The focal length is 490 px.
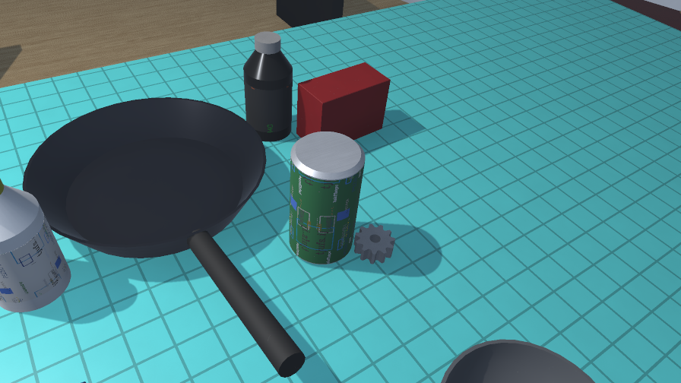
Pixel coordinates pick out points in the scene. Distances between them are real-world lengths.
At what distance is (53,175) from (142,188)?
8.9 cm

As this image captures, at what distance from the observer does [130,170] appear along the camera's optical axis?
562 mm

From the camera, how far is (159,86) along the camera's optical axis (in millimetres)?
700

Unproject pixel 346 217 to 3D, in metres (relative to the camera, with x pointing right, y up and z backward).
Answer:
(0.006, -0.024, -0.452)

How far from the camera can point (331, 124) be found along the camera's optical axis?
0.598 metres

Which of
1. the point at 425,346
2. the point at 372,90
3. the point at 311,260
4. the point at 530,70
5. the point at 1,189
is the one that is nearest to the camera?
the point at 1,189

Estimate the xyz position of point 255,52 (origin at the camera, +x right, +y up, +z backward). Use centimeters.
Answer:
(-9.8, 16.1, -56.8)

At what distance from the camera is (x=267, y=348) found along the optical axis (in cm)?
34.9

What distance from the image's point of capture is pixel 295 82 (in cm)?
73.9

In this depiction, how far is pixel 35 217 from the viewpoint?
39.0 cm

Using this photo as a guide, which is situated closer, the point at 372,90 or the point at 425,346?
the point at 425,346

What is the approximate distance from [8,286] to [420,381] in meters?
0.349

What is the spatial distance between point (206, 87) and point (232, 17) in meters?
2.137

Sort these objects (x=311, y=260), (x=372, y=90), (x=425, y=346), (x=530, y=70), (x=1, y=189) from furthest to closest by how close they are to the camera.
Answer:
(x=530, y=70)
(x=372, y=90)
(x=311, y=260)
(x=425, y=346)
(x=1, y=189)

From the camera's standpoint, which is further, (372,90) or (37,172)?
(372,90)

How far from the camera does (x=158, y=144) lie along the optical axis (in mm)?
601

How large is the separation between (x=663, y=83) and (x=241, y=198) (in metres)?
0.746

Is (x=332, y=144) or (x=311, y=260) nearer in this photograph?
(x=332, y=144)

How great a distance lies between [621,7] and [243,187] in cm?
97.8

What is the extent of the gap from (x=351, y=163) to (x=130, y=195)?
0.265 metres

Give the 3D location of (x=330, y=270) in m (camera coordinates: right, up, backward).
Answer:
(-0.009, -0.079, -0.488)

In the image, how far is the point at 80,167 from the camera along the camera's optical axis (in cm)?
55.5

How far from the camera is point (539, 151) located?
2.176ft
